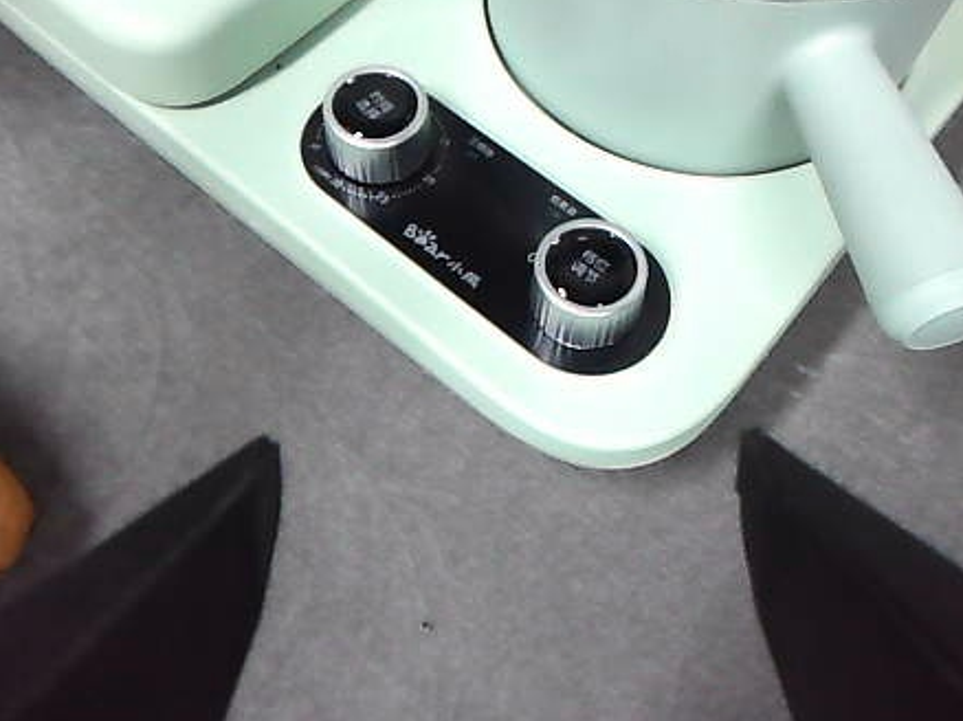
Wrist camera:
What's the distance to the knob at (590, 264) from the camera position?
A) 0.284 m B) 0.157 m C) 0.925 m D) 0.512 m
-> A
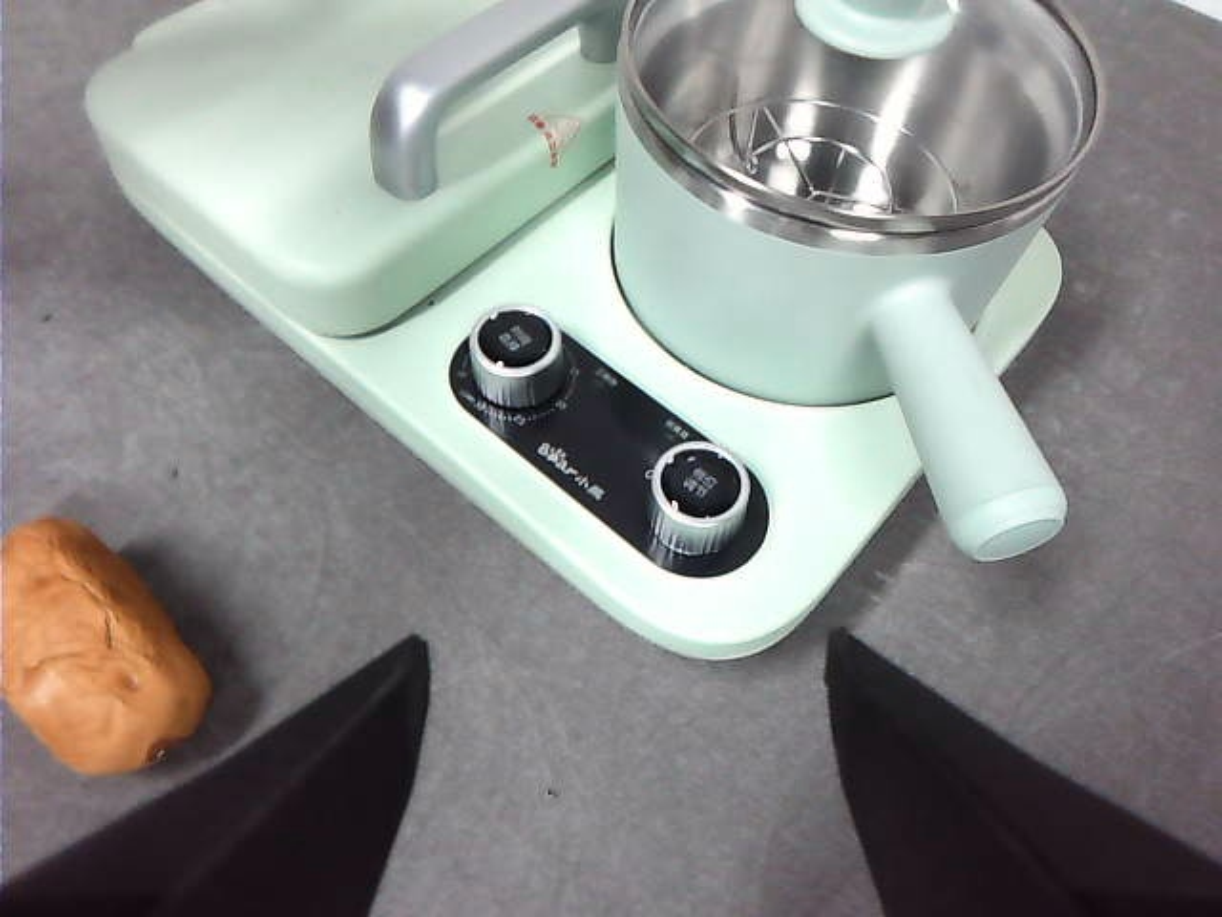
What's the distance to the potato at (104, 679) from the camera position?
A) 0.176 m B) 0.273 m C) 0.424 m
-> B
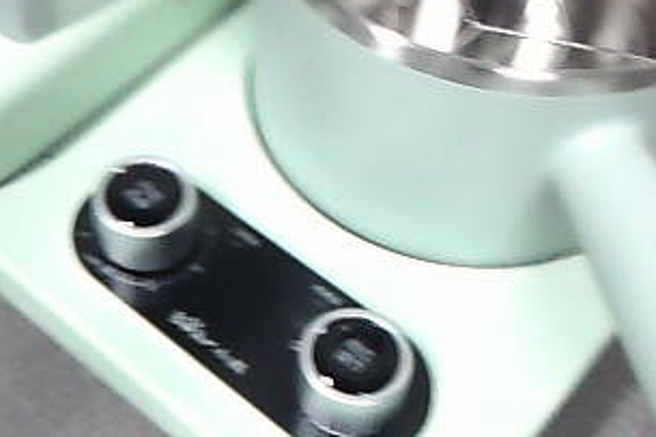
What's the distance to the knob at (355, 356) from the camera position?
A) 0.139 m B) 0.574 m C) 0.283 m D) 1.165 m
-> C
